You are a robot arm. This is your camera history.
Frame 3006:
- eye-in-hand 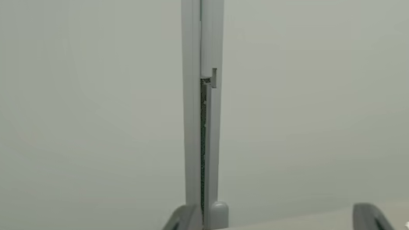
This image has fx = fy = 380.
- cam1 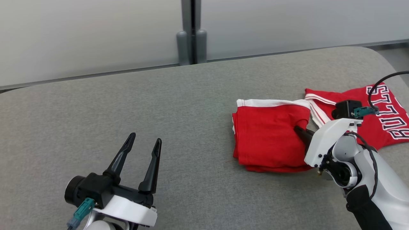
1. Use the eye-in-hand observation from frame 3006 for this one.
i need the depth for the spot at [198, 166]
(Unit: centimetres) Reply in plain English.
The camera is 75.4 cm from the spot at [198, 166].
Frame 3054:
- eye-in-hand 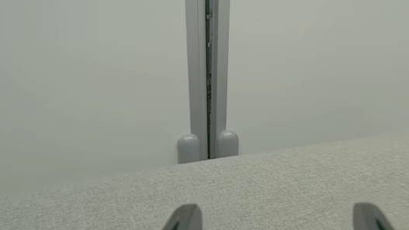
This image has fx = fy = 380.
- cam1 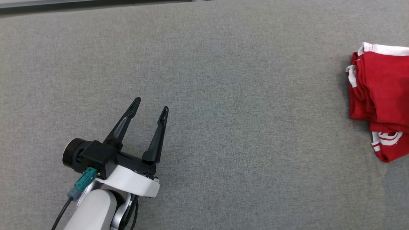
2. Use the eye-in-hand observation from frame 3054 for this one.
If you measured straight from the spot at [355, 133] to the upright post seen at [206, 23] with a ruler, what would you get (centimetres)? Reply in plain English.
Straight line: 39.6 cm.
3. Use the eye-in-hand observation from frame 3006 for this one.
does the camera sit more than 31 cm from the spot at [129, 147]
Yes
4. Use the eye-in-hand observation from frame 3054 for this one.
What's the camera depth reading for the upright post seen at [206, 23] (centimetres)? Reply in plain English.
Maybe 64.9 cm.
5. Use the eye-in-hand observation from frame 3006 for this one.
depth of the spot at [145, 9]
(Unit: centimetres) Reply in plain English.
The spot at [145, 9] sits about 66.9 cm away.
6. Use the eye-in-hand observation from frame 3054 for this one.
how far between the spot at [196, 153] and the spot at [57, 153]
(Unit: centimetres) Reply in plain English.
About 21.6 cm, straight-line.
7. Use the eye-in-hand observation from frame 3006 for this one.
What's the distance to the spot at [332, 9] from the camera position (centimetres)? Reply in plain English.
It's about 74.4 cm away.
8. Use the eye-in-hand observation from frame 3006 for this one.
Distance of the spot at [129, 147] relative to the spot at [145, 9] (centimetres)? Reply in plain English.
The distance is about 22.9 cm.
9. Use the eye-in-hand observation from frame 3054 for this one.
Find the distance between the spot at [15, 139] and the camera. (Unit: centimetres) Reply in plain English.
62.3 cm, roughly.
